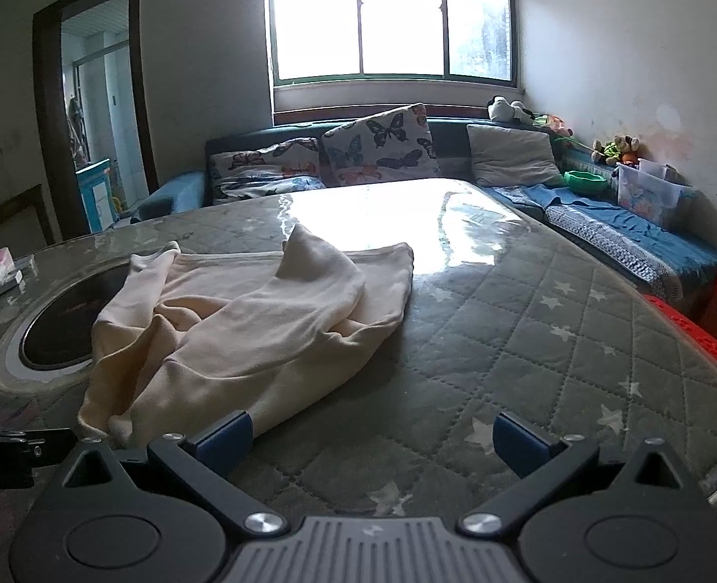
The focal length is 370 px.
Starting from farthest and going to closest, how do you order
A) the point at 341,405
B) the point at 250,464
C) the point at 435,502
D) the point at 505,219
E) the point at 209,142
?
the point at 209,142 → the point at 505,219 → the point at 341,405 → the point at 250,464 → the point at 435,502

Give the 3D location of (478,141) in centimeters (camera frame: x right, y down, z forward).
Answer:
(68.5, -88.5, 195.4)

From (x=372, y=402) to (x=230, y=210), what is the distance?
0.486m

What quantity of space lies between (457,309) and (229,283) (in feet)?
0.682

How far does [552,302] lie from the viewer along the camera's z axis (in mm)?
293

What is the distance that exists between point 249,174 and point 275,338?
5.634 ft

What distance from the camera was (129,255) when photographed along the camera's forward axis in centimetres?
46.7

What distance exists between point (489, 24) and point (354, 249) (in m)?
3.037

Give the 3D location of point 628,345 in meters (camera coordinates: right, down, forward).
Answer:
(0.209, 0.037, 0.230)

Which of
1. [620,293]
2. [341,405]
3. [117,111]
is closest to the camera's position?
[341,405]

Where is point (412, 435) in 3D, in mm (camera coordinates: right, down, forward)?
(28, 75, 182)

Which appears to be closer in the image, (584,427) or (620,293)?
(584,427)

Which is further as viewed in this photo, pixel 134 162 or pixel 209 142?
pixel 134 162

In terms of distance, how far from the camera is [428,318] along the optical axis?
11.00 inches

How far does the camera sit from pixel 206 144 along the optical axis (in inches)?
72.28

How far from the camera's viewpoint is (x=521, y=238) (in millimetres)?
421

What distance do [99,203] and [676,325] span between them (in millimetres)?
3775

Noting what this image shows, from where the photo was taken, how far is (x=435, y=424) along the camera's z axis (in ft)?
0.613

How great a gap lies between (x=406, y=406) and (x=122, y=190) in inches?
172.94

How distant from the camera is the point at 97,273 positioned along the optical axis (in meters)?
0.423

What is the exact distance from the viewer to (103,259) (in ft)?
1.531

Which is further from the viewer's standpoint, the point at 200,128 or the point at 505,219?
the point at 200,128

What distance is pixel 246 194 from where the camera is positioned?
164.5 centimetres
